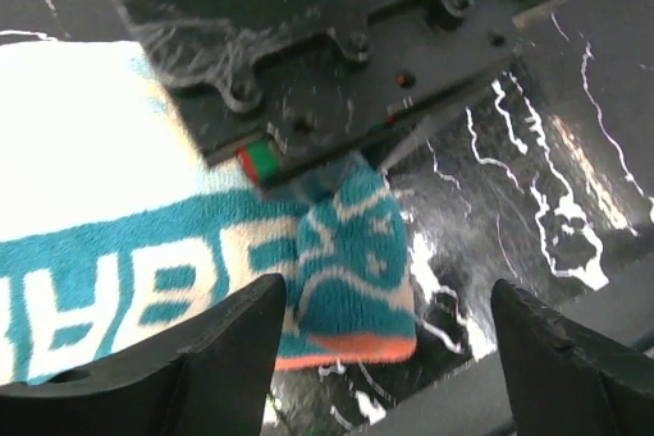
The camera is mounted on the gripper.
The cloth at <115, 238>: how far in front of the fingers, along the direction the hand points? Roughly is fine. Say it as you would aloud. -> three centimetres
does the gripper need to shift left to line up with the cloth at <115, 238> -> yes
